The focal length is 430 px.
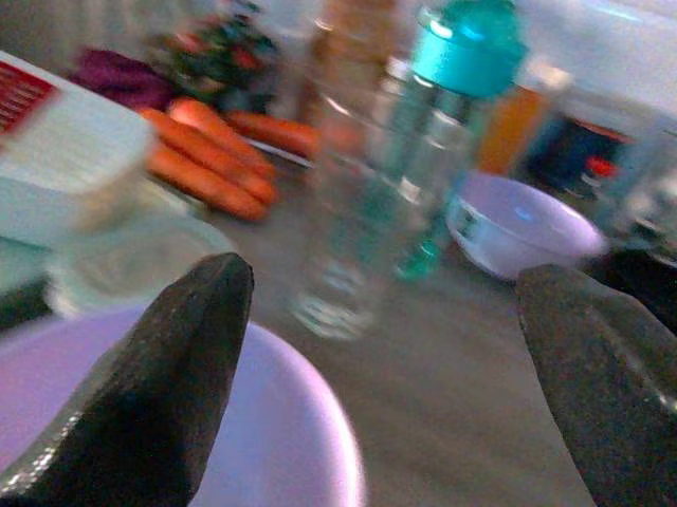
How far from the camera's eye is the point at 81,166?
0.227 m

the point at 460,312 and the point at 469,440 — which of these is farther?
the point at 460,312

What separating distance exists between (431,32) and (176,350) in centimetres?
25.1

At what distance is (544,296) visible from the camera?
86 mm

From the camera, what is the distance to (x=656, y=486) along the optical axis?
5.8cm

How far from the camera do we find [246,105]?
49.3 cm

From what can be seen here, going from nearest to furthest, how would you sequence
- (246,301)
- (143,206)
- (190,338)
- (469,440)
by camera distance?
(190,338) → (246,301) → (469,440) → (143,206)

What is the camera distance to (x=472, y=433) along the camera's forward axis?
9.11 inches

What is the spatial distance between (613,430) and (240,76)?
0.487m

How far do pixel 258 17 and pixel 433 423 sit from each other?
448 mm

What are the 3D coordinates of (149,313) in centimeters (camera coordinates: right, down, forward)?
(-3.0, 1.1, 6.9)

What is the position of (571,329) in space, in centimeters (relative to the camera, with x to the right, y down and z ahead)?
(4.1, 1.5, 7.5)

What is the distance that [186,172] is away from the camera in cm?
34.3

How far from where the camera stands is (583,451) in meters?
0.073

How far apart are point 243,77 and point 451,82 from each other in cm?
29.7

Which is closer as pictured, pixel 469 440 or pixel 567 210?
pixel 469 440

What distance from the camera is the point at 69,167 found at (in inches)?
8.80

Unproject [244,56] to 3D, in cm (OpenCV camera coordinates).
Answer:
(-10.0, -20.7, 46.6)

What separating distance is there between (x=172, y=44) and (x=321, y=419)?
464mm

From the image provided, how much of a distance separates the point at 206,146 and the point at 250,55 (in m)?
0.165

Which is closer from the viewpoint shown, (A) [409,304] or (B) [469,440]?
(B) [469,440]

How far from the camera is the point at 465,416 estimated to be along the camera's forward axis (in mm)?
240

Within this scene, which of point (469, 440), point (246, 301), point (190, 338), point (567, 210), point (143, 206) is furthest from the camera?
point (567, 210)
